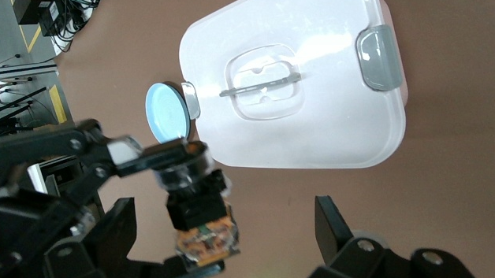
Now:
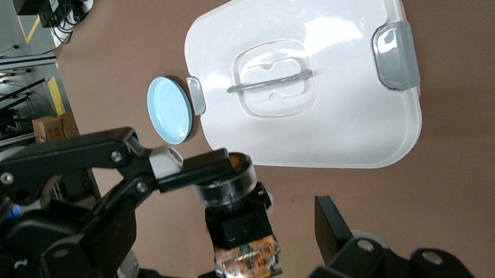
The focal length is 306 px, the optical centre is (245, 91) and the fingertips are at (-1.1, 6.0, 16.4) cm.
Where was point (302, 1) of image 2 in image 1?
[289, 7]
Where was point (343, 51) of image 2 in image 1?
[329, 54]
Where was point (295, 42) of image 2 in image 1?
[284, 47]
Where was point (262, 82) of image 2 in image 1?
[253, 85]
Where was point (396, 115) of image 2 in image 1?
[381, 115]
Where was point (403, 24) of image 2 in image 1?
[384, 27]
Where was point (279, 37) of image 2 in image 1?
[268, 42]
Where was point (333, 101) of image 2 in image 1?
[320, 103]
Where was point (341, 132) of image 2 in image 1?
[329, 133]
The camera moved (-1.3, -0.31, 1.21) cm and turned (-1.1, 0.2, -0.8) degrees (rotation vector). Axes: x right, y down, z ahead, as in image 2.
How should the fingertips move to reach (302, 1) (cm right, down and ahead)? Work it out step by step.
Match in image 1: (289, 7)
Lens distortion: small
With the camera's turn undone = (289, 7) rotated by (1.1, -0.2, 0.8) degrees = (289, 1)
Shift in x = 289 - 302 = -13 px
Pixels from centre = 289 - 245 = 44 px
Depth = (focal length · move right - pixels from centre · move ahead) / shift = (306 · (-1.3) - 44 · 1.21) / (-13) = (-397.8 - 53.24) / (-13) = -451.04 / (-13) = 34.7 cm
Right of the camera = (x - centre x) · depth / focal length = (302 - 245) · 34.7 / 306 = 6.5 cm
Down from the camera = (y - centre y) · depth / focal length = (1 - 91) · 34.7 / 306 = -10.2 cm
From the fingertips = (right, down, depth) - fingertips = (6.5, -10.2, 34.7) - (-1.1, 6.0, 16.4) = (7.6, -16.2, 18.3) cm
Is that point where the fingertips would close? no
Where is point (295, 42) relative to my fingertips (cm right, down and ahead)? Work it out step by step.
Match in image 1: (284, 47)
Lens distortion: small, but the parallax is too slight for a reliable depth
Depth by eye ≈ 37.4 cm
Right of the camera = (x - centre x) · depth / focal length = (295 - 245) · 37.4 / 306 = 6.1 cm
Down from the camera = (y - centre y) · depth / focal length = (42 - 91) · 37.4 / 306 = -6.0 cm
From the fingertips = (right, down, depth) - fingertips = (6.1, -6.0, 37.4) - (-1.1, 6.0, 16.4) = (7.2, -12.0, 21.0) cm
Is that point where the fingertips would close? no
